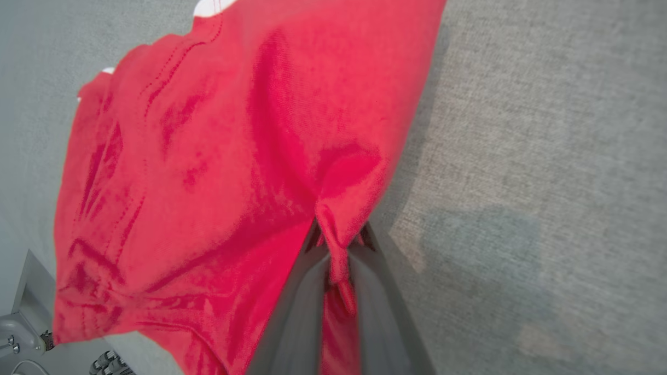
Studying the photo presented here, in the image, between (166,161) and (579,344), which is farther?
(166,161)

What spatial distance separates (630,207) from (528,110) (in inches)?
1.80

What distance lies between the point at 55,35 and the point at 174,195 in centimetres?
27.2

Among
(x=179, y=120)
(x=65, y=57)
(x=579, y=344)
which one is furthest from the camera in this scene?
(x=65, y=57)

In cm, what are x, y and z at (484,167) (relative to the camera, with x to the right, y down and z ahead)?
(5.7, -0.7, 10.2)

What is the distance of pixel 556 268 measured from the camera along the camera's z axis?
91mm

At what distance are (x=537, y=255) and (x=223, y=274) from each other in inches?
5.09

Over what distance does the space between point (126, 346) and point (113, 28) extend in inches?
9.42

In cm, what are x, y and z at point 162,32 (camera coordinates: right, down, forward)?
(-11.7, -10.6, 17.8)

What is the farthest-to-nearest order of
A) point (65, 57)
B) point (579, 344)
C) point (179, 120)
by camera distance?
point (65, 57)
point (179, 120)
point (579, 344)

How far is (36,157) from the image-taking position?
235mm

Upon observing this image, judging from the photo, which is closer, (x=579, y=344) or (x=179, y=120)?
(x=579, y=344)

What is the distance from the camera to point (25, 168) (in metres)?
0.247

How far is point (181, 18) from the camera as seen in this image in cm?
17.4

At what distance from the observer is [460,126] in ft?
0.349

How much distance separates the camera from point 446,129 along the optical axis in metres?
0.108

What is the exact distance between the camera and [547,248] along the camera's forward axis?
0.304 ft

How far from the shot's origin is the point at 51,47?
0.246 m

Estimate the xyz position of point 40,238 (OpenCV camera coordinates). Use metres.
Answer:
(-0.272, 0.047, 0.232)

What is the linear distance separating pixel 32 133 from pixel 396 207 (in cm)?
35.1

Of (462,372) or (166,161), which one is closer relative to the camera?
(462,372)

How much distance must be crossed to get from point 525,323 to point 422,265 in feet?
0.128

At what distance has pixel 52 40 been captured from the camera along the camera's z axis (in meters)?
0.249
